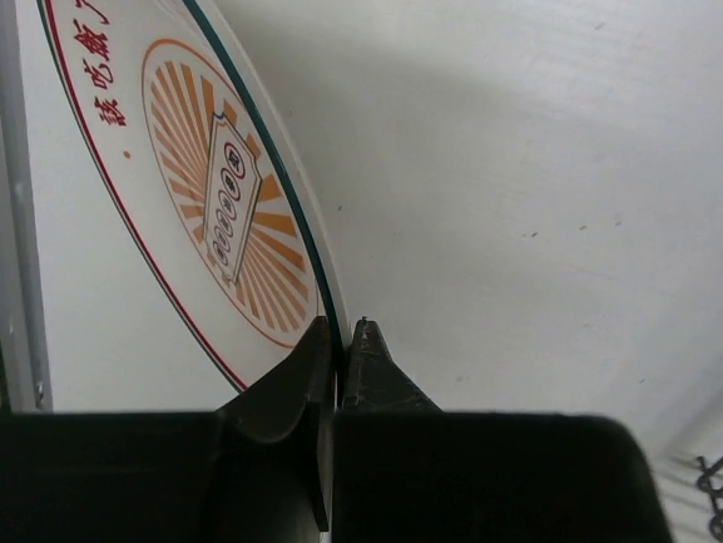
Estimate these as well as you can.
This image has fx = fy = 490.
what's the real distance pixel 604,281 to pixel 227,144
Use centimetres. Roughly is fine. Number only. 19
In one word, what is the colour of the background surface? White
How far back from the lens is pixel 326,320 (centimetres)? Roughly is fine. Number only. 14
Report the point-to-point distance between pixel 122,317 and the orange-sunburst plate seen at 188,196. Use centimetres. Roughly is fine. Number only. 15
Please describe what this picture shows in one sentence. A dark gripper is holding the rim of a round white plate decorated with an orange sunburst and red Chinese characters, in front of a pale, speckled surface.
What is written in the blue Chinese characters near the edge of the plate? The Chinese characters near the edge of the plate are red rather than blue, and they read 該吃飯了.
